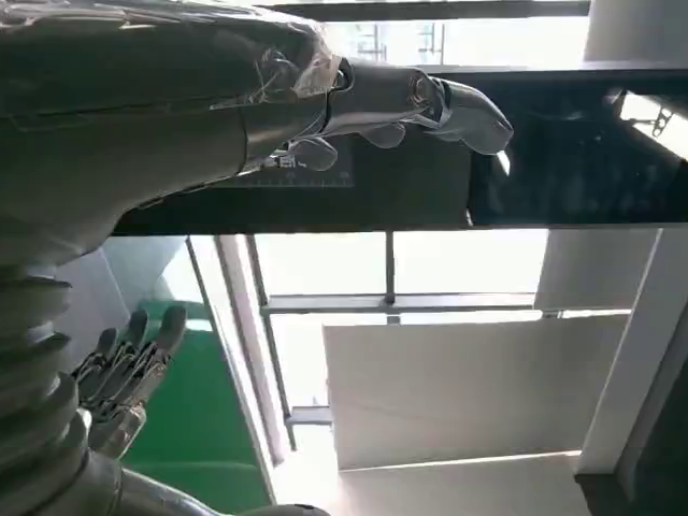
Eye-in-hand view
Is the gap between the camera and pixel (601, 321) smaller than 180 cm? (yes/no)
no
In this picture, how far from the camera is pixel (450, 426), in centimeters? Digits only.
341.3
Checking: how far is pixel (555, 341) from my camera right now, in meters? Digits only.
2.872
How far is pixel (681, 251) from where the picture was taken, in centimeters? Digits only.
233.0
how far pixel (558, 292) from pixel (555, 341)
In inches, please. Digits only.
16.3
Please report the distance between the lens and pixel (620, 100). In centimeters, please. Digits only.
38.1
